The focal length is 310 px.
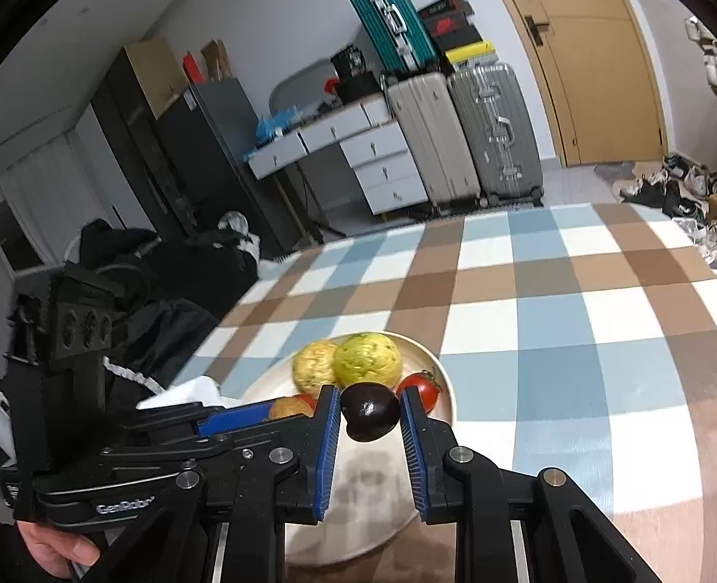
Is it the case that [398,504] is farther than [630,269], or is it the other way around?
[630,269]

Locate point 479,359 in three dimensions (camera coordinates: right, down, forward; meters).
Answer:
(0.090, 0.049, 0.215)

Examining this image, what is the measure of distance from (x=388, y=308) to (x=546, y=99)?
203.0 centimetres

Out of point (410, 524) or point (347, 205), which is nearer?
point (410, 524)

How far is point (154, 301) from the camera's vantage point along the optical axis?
61.6cm

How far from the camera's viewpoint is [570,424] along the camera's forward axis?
0.460 feet

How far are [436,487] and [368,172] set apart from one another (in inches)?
67.56

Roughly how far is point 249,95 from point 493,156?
180.6 cm

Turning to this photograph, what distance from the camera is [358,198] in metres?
2.099

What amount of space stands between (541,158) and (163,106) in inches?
108.09

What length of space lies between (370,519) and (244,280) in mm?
725

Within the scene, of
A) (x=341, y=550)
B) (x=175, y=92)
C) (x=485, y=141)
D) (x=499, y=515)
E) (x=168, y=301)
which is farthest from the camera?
(x=175, y=92)

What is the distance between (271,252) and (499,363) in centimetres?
198.6

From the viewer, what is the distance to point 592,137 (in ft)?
4.733

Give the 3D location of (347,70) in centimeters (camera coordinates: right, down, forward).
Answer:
(-7.1, -123.5, 141.7)

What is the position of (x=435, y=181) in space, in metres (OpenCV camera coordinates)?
(0.397, -0.585, 1.535)

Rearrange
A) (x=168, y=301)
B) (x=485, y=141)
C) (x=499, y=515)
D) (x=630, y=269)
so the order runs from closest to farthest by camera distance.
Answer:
(x=499, y=515)
(x=630, y=269)
(x=168, y=301)
(x=485, y=141)

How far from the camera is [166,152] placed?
193.7 cm

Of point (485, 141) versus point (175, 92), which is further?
point (175, 92)

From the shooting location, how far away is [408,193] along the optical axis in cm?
162.7

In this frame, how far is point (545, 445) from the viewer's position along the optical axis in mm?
139

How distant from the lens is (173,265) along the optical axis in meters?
0.700

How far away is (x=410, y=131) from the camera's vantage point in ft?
4.665
